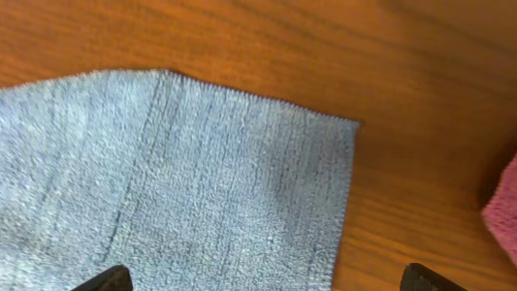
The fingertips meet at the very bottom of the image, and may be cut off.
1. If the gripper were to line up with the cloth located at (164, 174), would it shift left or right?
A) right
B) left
B
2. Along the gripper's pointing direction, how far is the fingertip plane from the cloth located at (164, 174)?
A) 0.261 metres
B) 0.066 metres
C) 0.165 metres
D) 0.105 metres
D
